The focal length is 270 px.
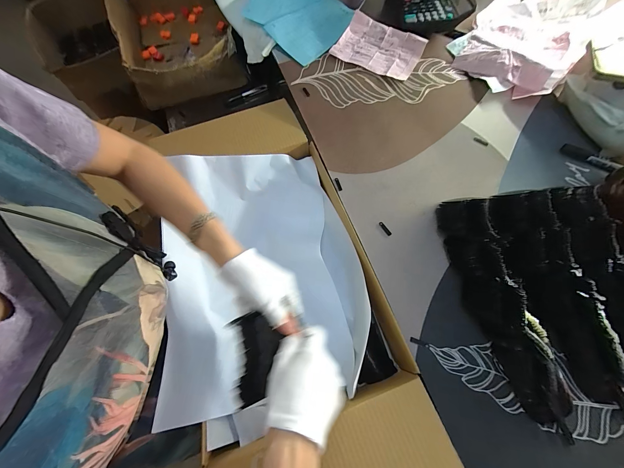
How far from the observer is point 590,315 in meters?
0.335

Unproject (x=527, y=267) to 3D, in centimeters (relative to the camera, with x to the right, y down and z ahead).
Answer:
(30.1, 4.6, 37.5)

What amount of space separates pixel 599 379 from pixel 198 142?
0.786 metres

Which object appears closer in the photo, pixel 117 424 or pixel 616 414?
pixel 117 424

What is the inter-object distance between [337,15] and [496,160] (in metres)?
0.494

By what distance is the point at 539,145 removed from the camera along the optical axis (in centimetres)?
50.2

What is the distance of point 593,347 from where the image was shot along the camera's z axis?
13.37 inches

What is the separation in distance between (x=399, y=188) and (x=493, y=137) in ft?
0.713

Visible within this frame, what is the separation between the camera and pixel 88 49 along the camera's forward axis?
1110 millimetres

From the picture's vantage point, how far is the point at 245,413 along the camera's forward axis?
1.222 ft

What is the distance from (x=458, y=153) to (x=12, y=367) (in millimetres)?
577

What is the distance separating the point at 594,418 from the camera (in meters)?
0.329

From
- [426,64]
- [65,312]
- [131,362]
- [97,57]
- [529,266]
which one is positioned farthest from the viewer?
[97,57]

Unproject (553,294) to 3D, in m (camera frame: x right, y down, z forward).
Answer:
(0.322, 0.080, 0.357)

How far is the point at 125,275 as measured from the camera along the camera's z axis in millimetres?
228

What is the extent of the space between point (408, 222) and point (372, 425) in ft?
0.935

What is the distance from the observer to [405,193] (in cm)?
44.7

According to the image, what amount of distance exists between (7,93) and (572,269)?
0.602 meters

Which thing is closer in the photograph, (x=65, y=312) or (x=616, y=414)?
(x=65, y=312)

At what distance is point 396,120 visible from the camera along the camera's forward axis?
502mm

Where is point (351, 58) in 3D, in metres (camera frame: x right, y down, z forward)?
(0.083, -0.372, 0.569)

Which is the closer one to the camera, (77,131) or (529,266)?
(77,131)

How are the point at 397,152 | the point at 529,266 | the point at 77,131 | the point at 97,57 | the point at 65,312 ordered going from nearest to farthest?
1. the point at 65,312
2. the point at 77,131
3. the point at 529,266
4. the point at 397,152
5. the point at 97,57
